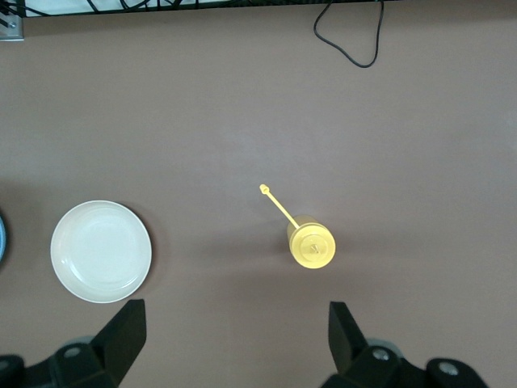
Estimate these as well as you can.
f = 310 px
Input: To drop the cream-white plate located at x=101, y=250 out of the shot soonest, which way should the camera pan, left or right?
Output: Right.
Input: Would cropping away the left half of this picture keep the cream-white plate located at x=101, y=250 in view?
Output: No.
